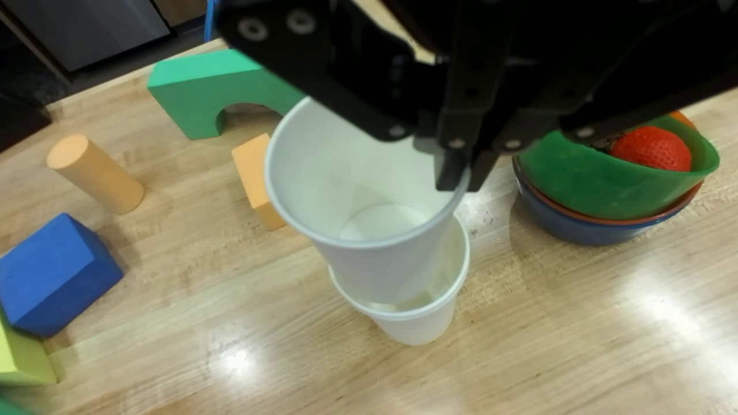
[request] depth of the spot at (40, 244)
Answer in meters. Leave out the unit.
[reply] 0.381
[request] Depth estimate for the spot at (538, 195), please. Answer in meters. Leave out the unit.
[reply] 0.316
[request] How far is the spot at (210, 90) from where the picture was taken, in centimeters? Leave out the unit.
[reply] 42.3
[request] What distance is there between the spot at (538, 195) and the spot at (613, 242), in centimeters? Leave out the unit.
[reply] 6.8
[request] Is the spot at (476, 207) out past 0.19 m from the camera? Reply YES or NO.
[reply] YES.
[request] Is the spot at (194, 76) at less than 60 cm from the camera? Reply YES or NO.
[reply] YES.
